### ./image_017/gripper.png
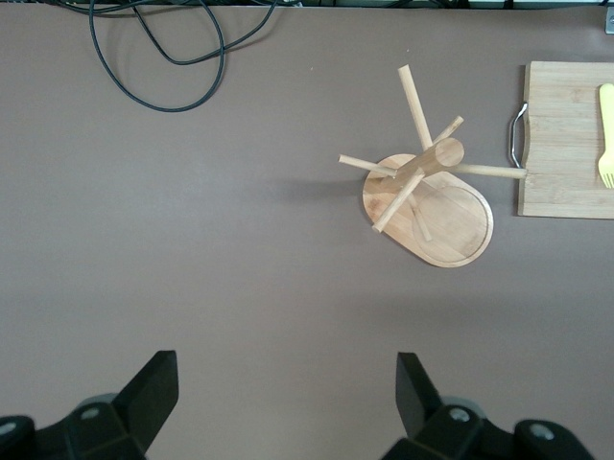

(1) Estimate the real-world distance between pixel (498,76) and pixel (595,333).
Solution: They're about 44.3 centimetres apart.
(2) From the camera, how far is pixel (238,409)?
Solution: About 61.7 centimetres.
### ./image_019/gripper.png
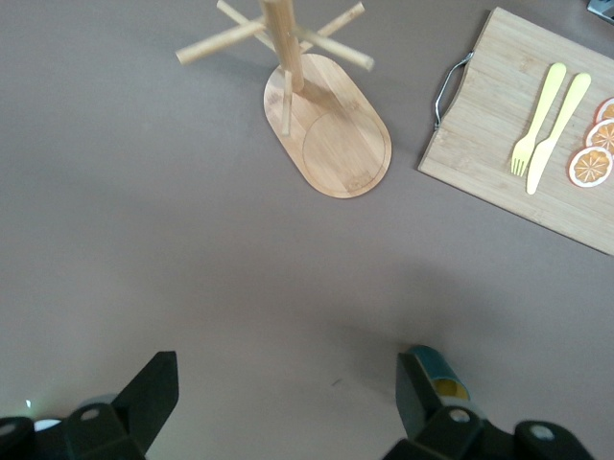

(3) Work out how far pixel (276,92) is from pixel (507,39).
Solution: About 32.6 centimetres.
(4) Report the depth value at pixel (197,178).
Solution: 56.3 centimetres from the camera.
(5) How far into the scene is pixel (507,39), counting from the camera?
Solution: It's about 50.7 centimetres away.
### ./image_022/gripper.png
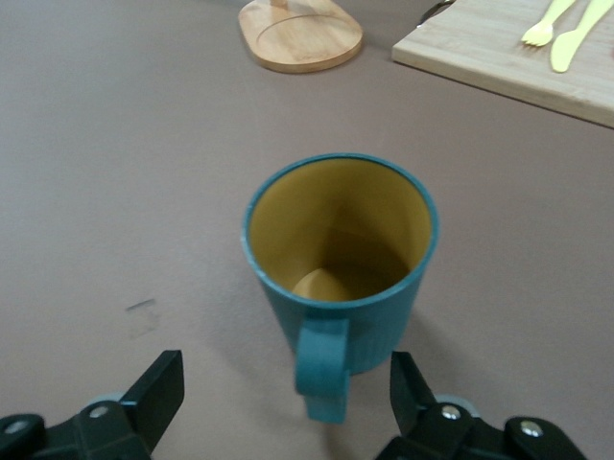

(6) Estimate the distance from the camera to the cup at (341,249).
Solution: It's 24.0 centimetres away.
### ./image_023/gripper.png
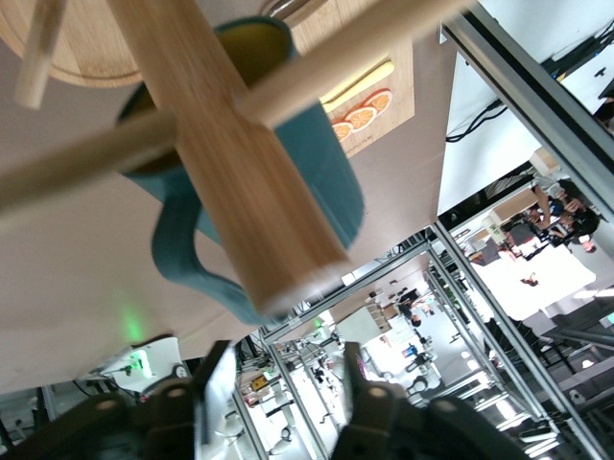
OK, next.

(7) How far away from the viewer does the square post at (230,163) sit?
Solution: Roughly 8.2 centimetres from the viewpoint.
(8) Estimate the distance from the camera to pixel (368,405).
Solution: I'd say 10.9 centimetres.
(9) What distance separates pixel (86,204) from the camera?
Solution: It's roughly 46.0 centimetres from the lens.
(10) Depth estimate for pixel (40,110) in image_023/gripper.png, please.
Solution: Pixel (40,110) in image_023/gripper.png sits about 32.8 centimetres away.
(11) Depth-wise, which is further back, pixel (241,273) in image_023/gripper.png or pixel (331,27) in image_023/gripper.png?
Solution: Pixel (331,27) in image_023/gripper.png.
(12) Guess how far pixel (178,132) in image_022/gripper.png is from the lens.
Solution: 37.2 centimetres.
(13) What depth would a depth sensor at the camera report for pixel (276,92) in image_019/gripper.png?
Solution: About 53.0 centimetres.
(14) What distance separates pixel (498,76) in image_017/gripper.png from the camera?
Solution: That's 58.8 centimetres.
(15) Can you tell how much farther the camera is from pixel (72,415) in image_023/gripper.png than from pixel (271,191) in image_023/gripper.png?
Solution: Just about 2.3 centimetres.
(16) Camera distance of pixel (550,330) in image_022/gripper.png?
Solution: Close to 21.7 centimetres.
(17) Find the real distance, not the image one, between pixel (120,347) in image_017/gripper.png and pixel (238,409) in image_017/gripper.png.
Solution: roughly 22.4 centimetres
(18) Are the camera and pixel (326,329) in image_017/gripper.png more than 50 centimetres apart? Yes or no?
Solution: Yes.
